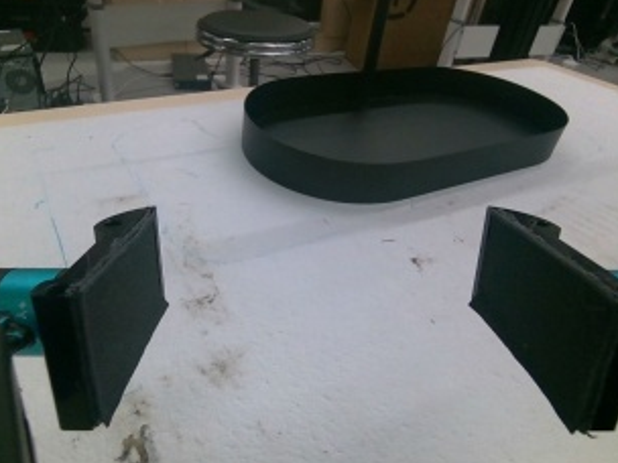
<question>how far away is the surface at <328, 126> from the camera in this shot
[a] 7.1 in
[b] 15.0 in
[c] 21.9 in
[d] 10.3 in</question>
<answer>[b]</answer>
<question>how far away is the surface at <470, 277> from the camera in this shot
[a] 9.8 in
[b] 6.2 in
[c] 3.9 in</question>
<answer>[a]</answer>
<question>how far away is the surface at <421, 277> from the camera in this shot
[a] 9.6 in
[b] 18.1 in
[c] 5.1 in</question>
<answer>[a]</answer>
